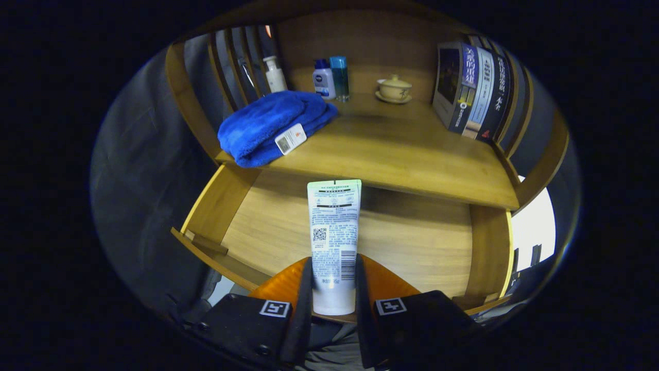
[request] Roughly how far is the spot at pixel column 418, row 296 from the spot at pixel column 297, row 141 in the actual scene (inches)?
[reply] Approximately 10.5 inches.
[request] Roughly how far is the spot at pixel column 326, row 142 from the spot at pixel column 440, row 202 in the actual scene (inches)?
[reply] Approximately 10.2 inches.
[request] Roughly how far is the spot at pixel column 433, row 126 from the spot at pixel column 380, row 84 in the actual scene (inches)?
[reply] Approximately 7.0 inches.
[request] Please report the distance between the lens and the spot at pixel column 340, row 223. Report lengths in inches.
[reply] Approximately 5.1 inches.
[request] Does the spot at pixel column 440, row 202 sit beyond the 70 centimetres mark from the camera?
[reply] No.
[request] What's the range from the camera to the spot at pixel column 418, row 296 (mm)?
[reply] Approximately 63 millimetres.
